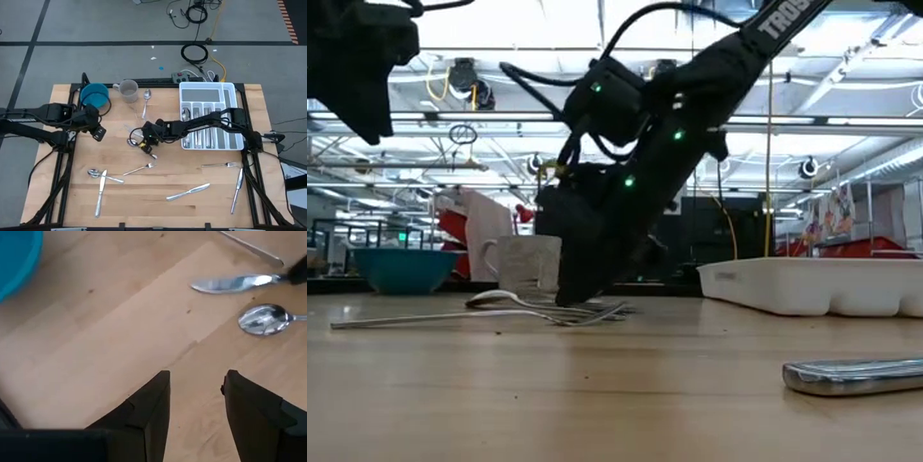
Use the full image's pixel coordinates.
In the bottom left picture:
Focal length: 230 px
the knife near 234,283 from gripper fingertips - 21.5cm
